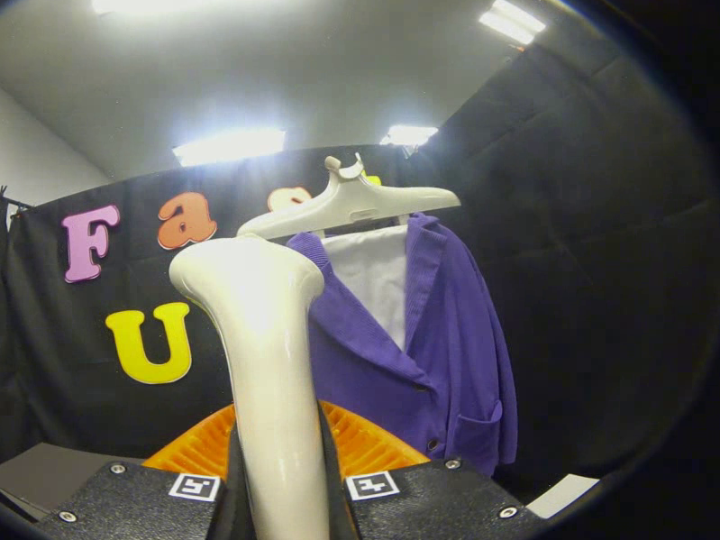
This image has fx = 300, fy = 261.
Report the depth value at the purple jacket located at (x=418, y=345).
Answer:
about 41.9 centimeters
Do you think the spot at pixel (x=360, y=481) or the spot at pixel (x=51, y=306) is closer to the camera?
Answer:
the spot at pixel (x=360, y=481)
Depth of the spot at pixel (x=165, y=92) from the viewer?
Answer:
about 139.3 centimeters
Give me the range from the camera to the spot at pixel (x=186, y=197).
Answer:
about 93.0 centimeters
Which is the more distant of the spot at pixel (x=273, y=164) and the spot at pixel (x=451, y=408)?
Answer:
the spot at pixel (x=273, y=164)
So how far is the purple jacket located at (x=418, y=345) from the spot at pixel (x=360, y=481)?
Answer:
about 37.5 centimeters
camera to the spot at pixel (x=85, y=108) distance pls
Answer:
about 106.4 centimeters
